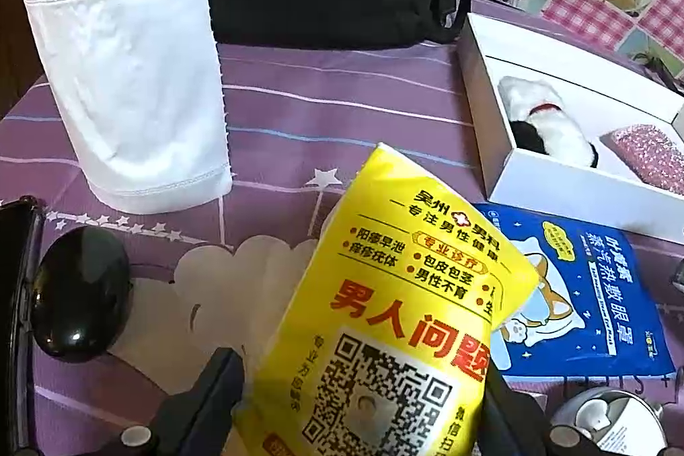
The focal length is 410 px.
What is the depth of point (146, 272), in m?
0.165
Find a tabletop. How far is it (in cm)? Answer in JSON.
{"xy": [272, 126], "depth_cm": 23.2}
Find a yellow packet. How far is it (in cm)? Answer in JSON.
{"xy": [387, 354], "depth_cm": 9.3}
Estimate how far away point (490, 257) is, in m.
0.106
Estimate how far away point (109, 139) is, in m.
0.148
